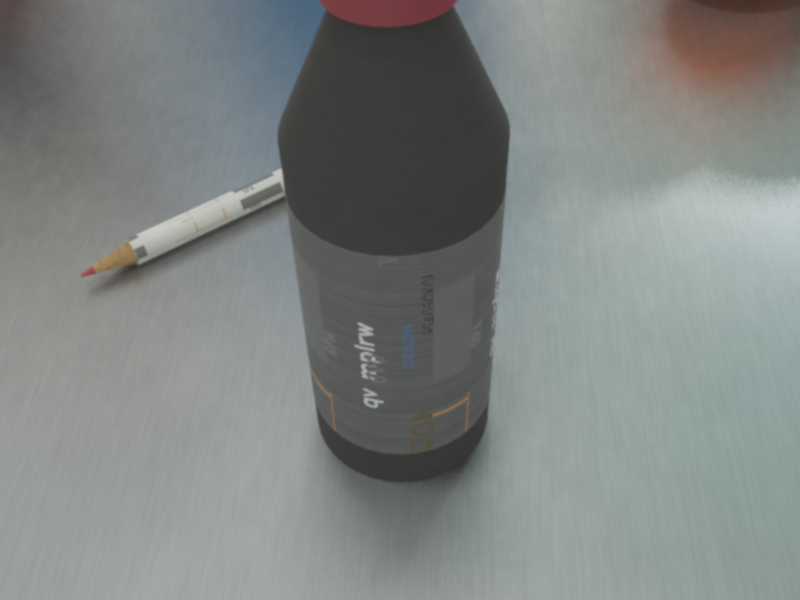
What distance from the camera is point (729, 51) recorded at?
1.437ft

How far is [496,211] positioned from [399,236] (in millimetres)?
28

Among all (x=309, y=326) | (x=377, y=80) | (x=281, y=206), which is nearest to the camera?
(x=377, y=80)

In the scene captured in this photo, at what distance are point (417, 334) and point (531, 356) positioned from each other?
9.1 cm

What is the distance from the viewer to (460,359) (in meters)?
0.249

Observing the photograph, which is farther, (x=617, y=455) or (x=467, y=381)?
(x=617, y=455)

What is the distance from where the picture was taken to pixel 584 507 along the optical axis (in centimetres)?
27.6

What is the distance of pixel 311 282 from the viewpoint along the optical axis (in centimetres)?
23.5

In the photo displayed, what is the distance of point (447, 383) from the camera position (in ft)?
0.830

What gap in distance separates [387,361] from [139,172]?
0.190 metres

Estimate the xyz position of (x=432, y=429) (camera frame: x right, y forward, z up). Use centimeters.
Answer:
(0.9, 26.5, -3.6)

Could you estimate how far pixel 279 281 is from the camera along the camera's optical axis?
342mm

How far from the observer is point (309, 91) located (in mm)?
203

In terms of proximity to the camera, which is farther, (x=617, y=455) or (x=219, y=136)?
(x=219, y=136)

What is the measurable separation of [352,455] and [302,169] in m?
0.104

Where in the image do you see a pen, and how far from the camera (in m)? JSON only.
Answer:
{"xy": [193, 223], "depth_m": 0.351}

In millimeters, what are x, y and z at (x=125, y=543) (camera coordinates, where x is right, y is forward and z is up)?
(-79, 271, -70)

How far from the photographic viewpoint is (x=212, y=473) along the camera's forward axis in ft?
0.939
